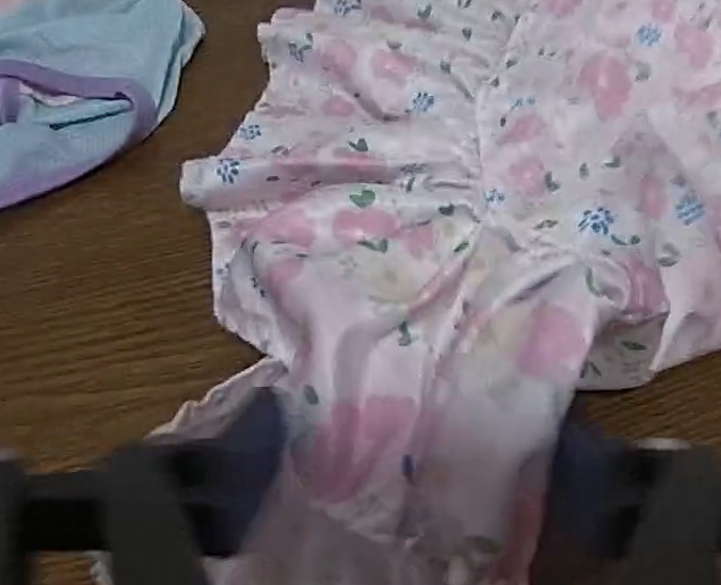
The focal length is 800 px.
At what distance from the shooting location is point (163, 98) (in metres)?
0.338

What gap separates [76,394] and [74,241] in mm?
71

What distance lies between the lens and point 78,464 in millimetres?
223

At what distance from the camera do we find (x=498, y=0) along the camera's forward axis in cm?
35.6

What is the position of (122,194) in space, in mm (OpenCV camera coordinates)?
(-95, -37, 302)

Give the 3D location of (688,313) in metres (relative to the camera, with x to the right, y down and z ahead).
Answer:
(0.098, 0.008, 0.224)

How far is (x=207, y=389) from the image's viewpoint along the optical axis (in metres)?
0.239

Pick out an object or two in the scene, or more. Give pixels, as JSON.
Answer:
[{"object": "floral garment", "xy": [524, 153]}]

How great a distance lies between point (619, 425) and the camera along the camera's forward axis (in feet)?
0.726

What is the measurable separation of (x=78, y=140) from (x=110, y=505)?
10.16 inches

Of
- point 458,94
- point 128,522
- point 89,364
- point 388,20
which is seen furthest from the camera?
point 388,20

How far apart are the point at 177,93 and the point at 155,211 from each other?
0.077 meters

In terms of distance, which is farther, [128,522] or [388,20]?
[388,20]

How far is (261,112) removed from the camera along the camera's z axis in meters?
0.315

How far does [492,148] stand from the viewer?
10.29 inches

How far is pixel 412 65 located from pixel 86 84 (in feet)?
0.473

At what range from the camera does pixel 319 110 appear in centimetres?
30.2

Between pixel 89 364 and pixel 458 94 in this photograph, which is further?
pixel 458 94
